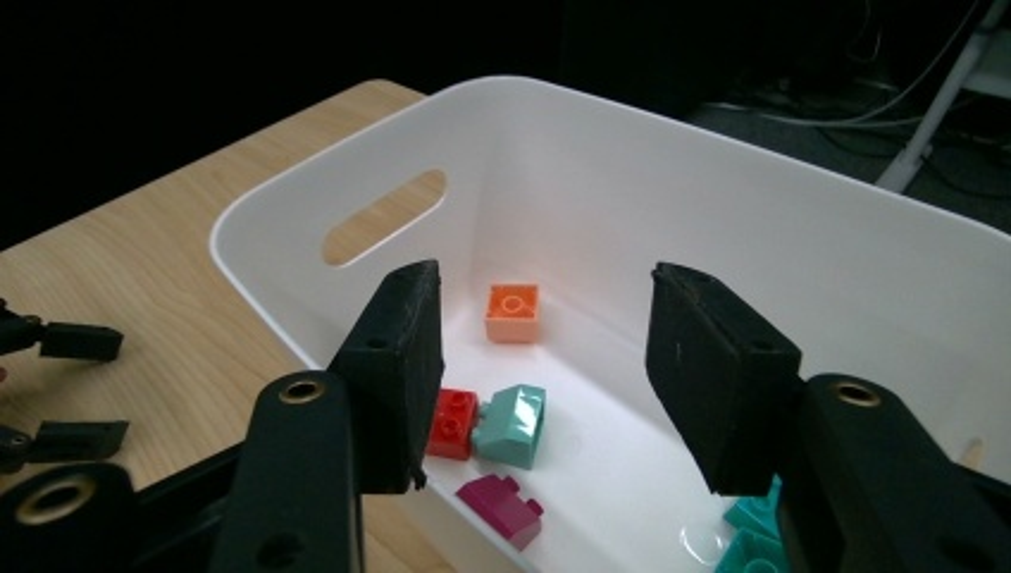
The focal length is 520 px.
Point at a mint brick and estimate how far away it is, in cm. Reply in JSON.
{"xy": [513, 423], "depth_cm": 25.8}
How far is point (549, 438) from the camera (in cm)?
28.6
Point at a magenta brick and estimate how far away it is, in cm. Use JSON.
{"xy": [501, 502], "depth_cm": 24.2}
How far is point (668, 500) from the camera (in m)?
0.259
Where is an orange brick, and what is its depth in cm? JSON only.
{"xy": [518, 313], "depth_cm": 31.8}
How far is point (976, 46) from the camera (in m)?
1.276
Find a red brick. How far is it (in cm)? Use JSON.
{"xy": [449, 423], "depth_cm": 26.7}
